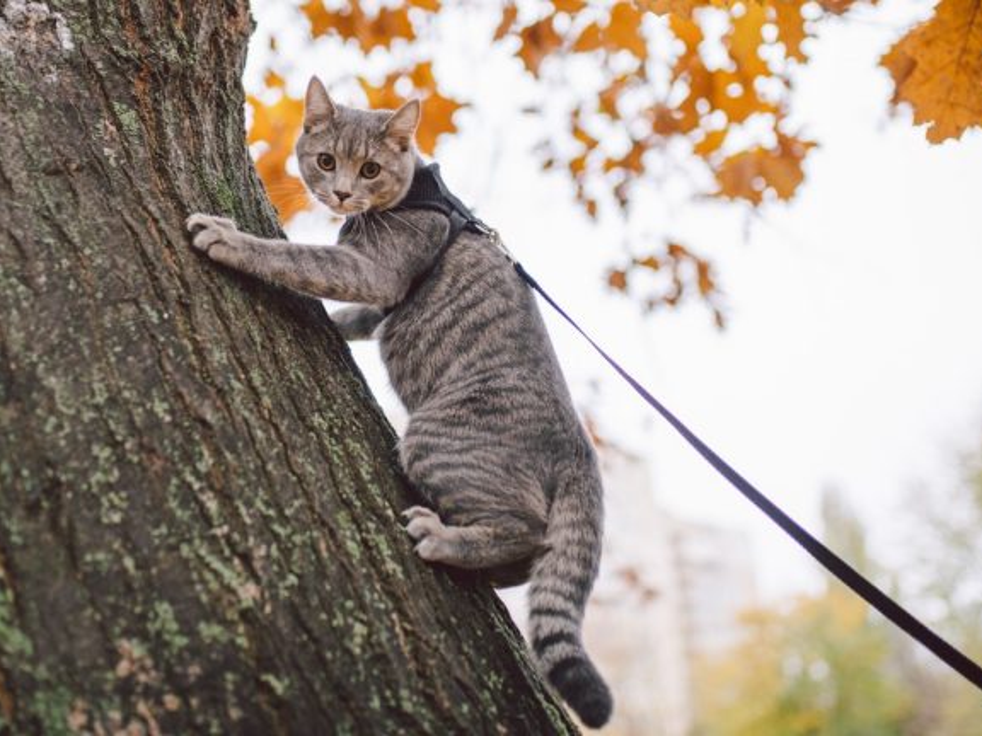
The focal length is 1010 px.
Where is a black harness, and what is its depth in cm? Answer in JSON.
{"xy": [432, 201], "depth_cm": 88.0}
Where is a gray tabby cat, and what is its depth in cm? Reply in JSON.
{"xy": [452, 375], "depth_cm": 78.1}
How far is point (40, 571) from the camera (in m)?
0.442
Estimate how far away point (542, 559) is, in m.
0.713
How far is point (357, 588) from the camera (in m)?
0.494
